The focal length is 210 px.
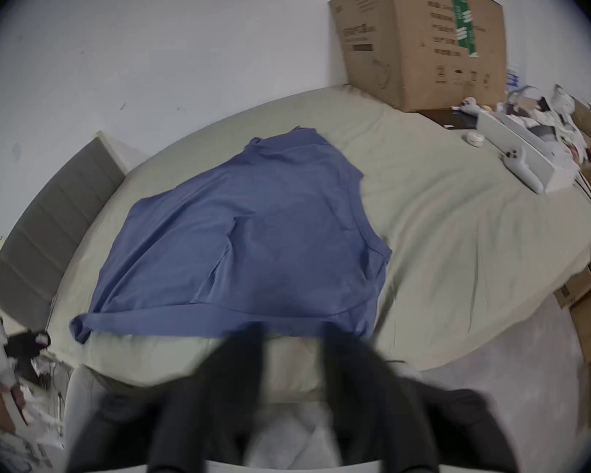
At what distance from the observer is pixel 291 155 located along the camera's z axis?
43.0 cm

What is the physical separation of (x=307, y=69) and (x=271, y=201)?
963mm

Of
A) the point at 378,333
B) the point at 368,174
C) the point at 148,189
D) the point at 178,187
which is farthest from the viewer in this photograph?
the point at 148,189

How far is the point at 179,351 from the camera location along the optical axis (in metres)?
0.222

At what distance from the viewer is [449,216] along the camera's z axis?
25.1 centimetres

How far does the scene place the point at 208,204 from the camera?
418 mm

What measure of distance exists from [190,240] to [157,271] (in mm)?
86

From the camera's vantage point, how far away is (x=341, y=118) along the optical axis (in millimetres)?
550

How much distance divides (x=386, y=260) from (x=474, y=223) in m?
0.161

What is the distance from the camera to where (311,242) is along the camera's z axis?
0.278 metres

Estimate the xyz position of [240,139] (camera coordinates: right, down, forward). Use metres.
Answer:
(-0.186, -0.329, 0.640)

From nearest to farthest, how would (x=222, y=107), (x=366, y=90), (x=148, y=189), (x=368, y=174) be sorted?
(x=368, y=174), (x=148, y=189), (x=366, y=90), (x=222, y=107)

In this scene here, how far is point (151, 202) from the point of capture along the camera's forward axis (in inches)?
20.75

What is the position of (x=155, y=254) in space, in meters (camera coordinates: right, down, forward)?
(-0.280, 0.035, 0.354)

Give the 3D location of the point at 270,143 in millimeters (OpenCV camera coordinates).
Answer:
(-59, -218, 454)

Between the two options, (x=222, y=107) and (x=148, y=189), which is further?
(x=222, y=107)

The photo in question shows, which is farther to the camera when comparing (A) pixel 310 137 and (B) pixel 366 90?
(B) pixel 366 90

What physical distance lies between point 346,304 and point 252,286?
11.5cm

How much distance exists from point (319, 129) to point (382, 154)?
0.725 ft

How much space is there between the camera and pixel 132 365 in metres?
0.217

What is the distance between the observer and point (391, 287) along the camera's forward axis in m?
0.216

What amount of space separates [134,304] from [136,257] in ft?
0.464

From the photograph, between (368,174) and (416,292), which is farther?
(368,174)
